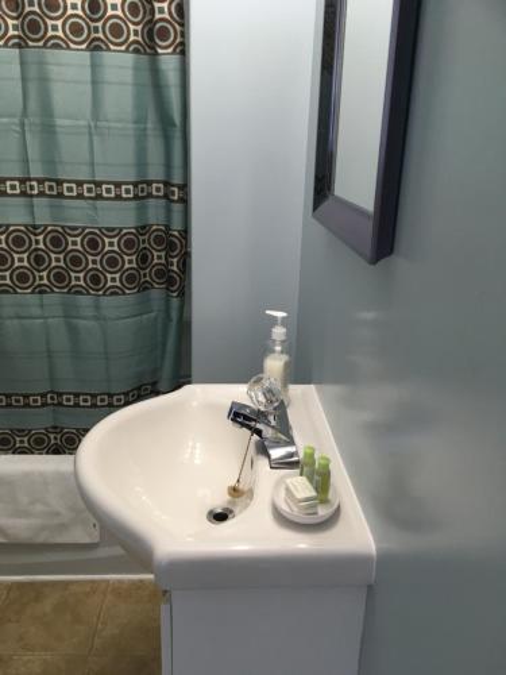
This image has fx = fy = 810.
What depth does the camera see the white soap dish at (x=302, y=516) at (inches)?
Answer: 44
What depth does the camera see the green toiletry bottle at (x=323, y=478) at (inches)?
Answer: 46
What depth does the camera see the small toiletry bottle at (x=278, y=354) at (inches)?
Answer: 59
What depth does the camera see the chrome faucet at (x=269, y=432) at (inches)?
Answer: 53
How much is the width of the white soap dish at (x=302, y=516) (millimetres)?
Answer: 87
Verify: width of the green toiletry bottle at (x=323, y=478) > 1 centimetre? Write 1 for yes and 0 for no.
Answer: 1
